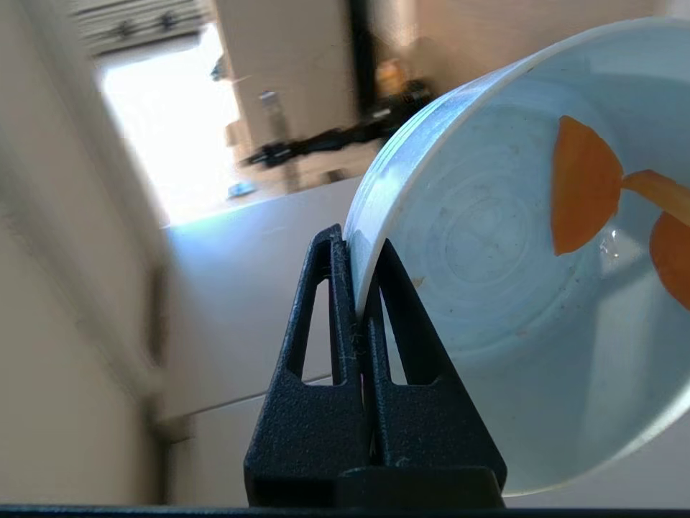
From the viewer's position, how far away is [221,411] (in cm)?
44.6

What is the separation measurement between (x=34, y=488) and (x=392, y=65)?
188.2cm

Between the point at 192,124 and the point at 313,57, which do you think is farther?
the point at 192,124

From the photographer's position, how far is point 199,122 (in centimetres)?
215.8

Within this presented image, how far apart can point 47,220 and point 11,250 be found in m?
0.04

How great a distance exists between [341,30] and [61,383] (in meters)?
1.79

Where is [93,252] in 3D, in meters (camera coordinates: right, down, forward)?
(-0.242, -0.006, 0.431)

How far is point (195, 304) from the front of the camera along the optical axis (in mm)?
572

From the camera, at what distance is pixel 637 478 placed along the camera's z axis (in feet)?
1.19

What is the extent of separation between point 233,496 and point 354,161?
159.4 centimetres

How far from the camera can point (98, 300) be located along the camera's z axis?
39.0 centimetres

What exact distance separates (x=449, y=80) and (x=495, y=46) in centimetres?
29.2

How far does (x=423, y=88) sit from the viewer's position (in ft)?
5.44

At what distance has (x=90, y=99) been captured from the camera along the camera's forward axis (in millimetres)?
502

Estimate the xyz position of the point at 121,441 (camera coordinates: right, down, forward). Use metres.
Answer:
(-0.199, 0.163, 0.398)

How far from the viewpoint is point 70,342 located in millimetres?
354

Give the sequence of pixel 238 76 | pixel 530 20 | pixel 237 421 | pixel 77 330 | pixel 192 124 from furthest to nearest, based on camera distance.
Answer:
pixel 192 124 > pixel 238 76 > pixel 530 20 > pixel 237 421 > pixel 77 330

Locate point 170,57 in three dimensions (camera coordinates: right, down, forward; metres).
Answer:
(-1.079, -1.246, 2.814)

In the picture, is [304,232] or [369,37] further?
[369,37]

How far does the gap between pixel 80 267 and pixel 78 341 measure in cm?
6.1

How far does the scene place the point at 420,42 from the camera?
5.211 ft

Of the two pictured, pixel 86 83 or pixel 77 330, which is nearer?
pixel 77 330

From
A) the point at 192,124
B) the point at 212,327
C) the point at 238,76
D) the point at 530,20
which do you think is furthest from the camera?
the point at 192,124
